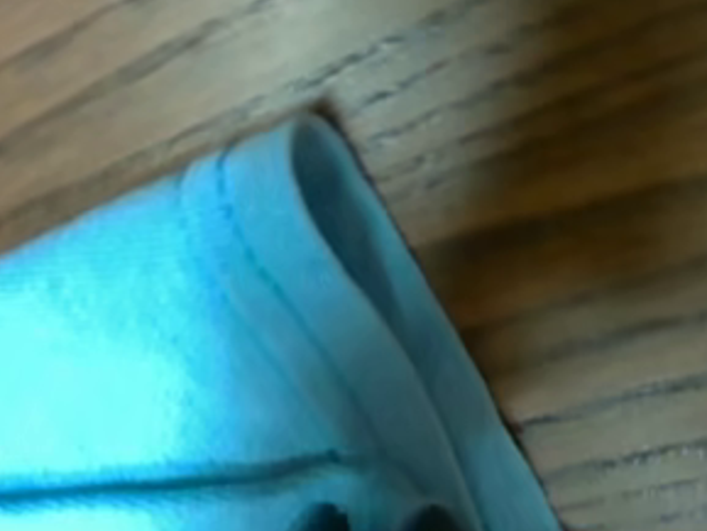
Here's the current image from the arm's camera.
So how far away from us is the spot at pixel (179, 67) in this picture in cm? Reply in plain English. The spot at pixel (179, 67) sits about 9.9cm away.
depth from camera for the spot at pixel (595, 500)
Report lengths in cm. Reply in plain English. About 11.1cm from the camera.
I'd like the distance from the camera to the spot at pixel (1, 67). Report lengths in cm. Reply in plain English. 10.2cm from the camera.
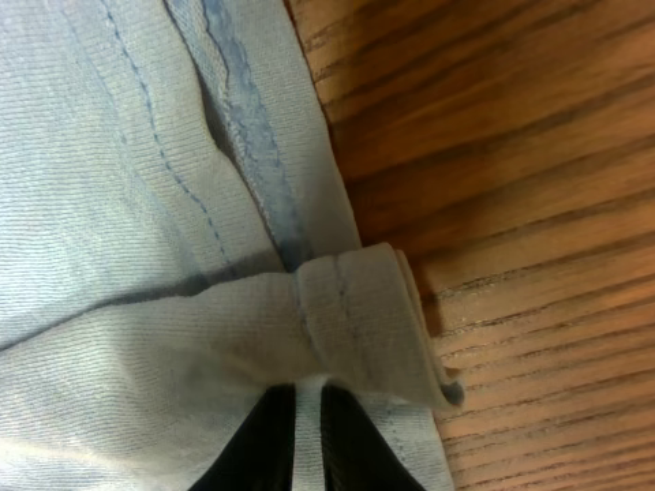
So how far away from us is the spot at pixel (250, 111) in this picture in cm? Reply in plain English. The spot at pixel (250, 111) sits about 7.0cm away.
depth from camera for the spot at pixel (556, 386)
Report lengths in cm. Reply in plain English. About 9.4cm from the camera.
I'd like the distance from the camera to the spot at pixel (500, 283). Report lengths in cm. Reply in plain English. 8.3cm from the camera.
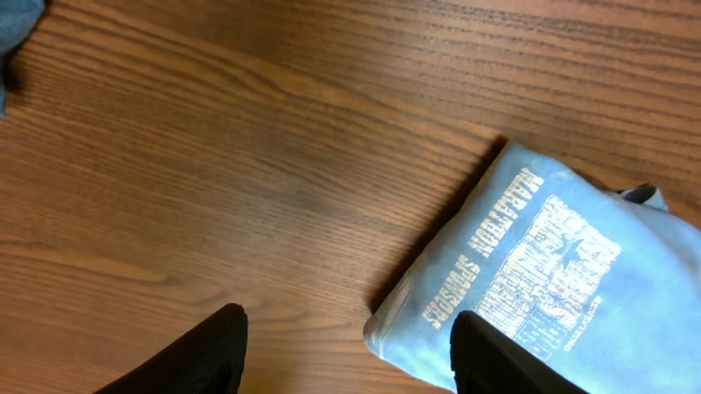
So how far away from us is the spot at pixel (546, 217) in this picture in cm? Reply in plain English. The spot at pixel (546, 217) sits about 17.9cm away.
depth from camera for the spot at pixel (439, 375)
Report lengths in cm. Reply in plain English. About 20.8cm from the camera.
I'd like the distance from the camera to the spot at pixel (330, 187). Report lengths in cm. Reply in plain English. 21.4cm from the camera.
